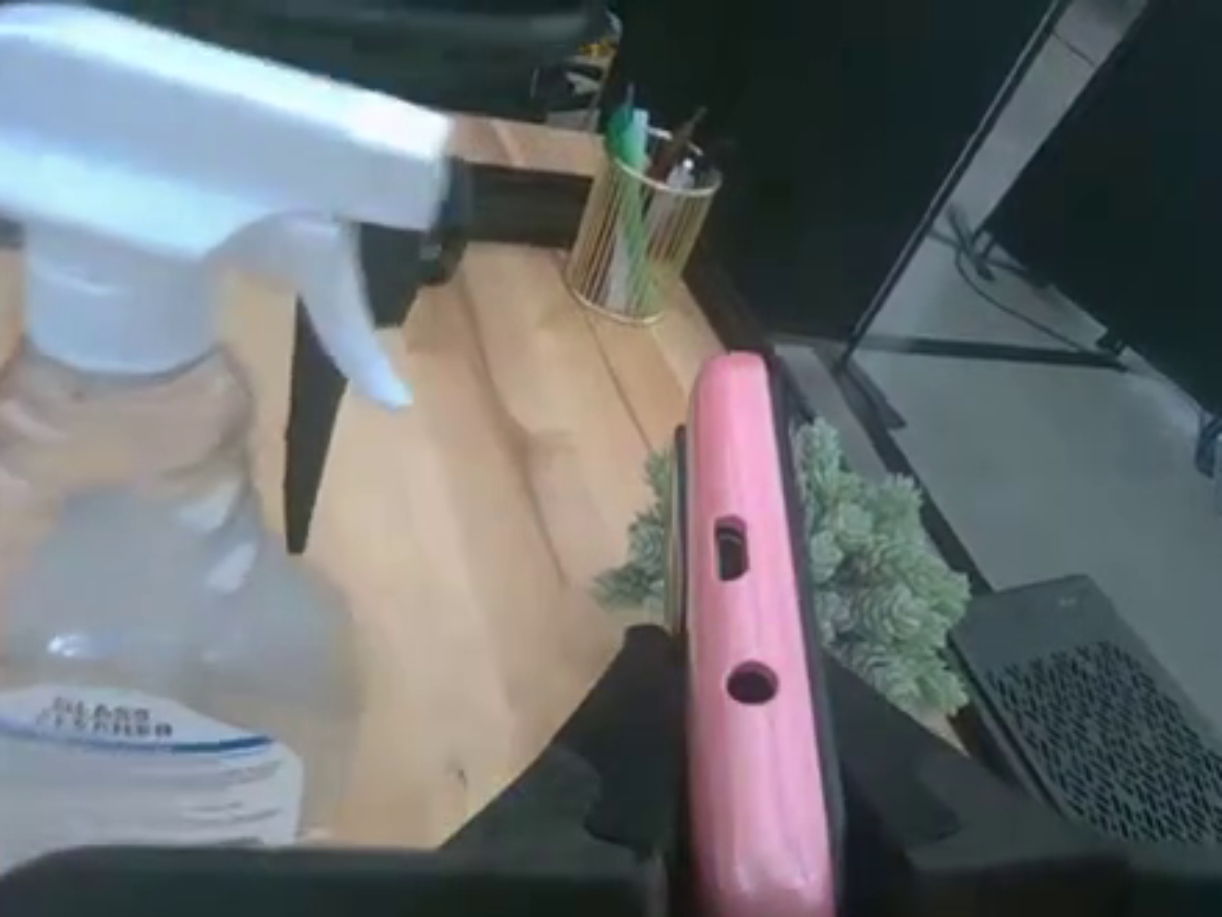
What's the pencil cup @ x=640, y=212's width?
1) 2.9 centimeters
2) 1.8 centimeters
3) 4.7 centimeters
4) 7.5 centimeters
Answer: 4) 7.5 centimeters
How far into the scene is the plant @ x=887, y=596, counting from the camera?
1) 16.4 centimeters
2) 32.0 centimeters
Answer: 2) 32.0 centimeters
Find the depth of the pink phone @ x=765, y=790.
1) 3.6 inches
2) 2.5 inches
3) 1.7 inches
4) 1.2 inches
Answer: 2) 2.5 inches
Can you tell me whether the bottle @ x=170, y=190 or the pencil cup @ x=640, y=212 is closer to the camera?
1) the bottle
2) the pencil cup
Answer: 1) the bottle
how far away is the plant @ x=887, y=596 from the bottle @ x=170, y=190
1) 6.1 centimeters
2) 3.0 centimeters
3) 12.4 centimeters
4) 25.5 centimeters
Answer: 4) 25.5 centimeters
